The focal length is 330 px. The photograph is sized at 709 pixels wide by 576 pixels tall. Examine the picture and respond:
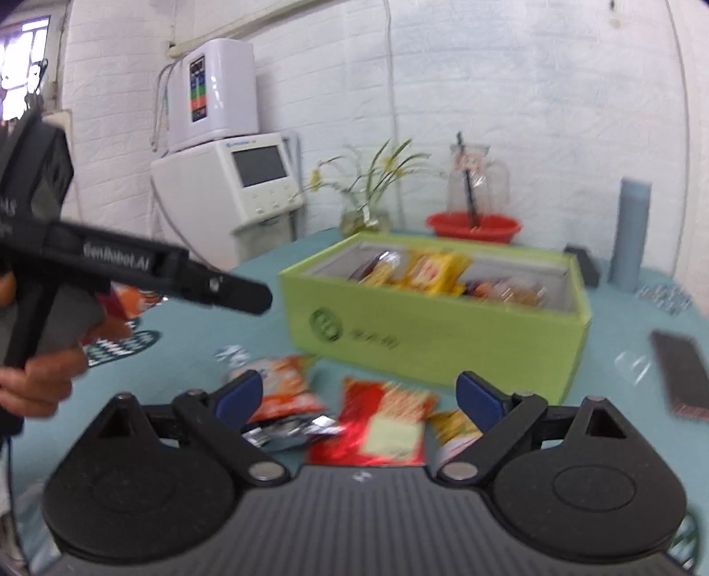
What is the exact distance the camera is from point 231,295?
0.161 metres

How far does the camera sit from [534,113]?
52.8 cm

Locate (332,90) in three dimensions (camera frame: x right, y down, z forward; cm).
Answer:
(-8.6, -51.8, 71.9)

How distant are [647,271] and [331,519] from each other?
2.428 ft

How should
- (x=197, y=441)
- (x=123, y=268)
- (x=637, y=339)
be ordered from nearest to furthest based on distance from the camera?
(x=197, y=441)
(x=123, y=268)
(x=637, y=339)

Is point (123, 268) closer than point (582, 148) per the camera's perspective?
Yes

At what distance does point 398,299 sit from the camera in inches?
10.42

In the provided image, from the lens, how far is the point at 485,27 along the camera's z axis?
1.596 ft

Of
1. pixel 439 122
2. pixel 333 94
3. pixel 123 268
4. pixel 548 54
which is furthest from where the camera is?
pixel 333 94

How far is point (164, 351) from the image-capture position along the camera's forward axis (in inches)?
14.28

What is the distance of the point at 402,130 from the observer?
2.248 feet

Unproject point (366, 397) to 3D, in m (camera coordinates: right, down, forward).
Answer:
(0.000, 0.076, 0.234)

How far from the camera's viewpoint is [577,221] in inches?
22.51

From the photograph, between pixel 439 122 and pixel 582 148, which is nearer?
pixel 582 148

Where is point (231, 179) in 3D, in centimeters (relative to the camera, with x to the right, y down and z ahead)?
(-31.2, -26.6, 68.7)

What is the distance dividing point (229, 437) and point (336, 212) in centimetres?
83.5

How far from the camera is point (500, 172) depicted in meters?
0.550

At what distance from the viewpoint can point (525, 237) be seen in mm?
646

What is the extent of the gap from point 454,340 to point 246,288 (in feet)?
0.538

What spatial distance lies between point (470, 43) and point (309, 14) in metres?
0.454

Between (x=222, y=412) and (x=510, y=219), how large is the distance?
629 millimetres

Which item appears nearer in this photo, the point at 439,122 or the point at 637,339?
the point at 637,339

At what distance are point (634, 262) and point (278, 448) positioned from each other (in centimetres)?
56.5
